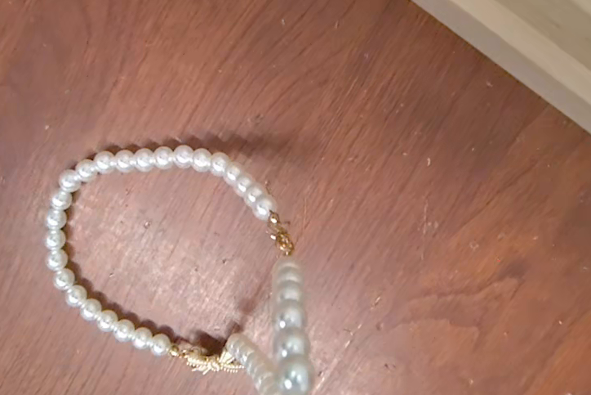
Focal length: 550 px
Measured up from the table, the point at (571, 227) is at 0.0 cm.
